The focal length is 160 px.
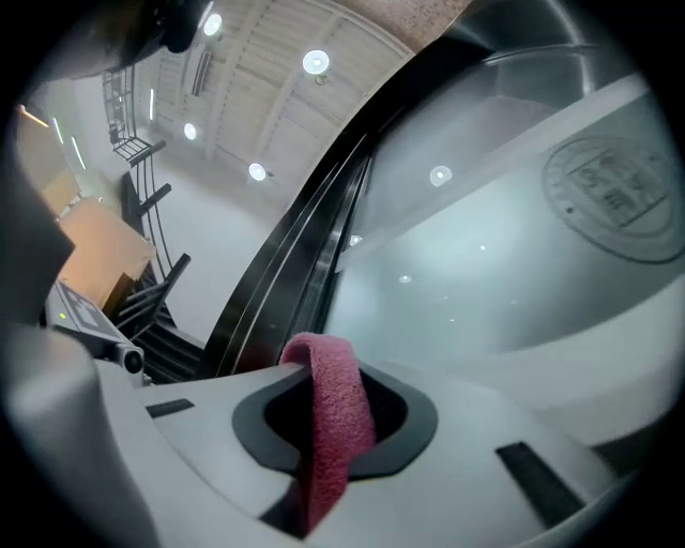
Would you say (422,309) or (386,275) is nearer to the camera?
(422,309)

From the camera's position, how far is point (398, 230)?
206 mm

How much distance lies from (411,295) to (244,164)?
19.736 feet

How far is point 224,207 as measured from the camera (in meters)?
3.887

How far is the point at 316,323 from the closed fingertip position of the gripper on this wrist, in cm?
13.8

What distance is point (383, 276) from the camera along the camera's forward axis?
0.616 ft

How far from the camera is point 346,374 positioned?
0.242 ft

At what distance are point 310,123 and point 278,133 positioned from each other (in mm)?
926

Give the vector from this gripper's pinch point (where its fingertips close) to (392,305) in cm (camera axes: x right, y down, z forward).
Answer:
(5.7, -2.1, 4.8)

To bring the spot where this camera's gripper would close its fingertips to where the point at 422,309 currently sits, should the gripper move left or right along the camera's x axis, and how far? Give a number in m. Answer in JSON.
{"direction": "right", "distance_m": 0.073}

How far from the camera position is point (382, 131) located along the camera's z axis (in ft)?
2.701

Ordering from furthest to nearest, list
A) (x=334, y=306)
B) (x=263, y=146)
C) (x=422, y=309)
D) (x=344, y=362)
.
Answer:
(x=263, y=146), (x=334, y=306), (x=422, y=309), (x=344, y=362)

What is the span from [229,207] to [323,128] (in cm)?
340.8

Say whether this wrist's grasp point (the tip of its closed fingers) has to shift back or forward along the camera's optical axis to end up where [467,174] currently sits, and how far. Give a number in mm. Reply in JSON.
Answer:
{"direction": "forward", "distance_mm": 37}

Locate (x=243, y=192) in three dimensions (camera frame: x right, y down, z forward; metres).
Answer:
(-3.223, -2.666, 4.490)

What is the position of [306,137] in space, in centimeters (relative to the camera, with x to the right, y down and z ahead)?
(-92.8, -356.3, 345.4)

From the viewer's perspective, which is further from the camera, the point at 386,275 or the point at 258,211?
the point at 258,211

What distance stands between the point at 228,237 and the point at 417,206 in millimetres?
4912

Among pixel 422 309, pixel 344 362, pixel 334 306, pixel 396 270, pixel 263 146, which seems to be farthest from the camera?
pixel 263 146

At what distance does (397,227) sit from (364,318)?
13.0 cm

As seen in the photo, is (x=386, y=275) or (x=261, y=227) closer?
(x=386, y=275)

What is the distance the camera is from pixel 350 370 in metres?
0.076

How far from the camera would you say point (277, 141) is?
11.639 ft

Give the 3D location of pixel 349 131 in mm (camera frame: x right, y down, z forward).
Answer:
(50, -975, 896)

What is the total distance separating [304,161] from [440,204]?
5037 millimetres

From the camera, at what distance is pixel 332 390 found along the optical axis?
68 millimetres

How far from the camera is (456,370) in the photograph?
0.077 metres
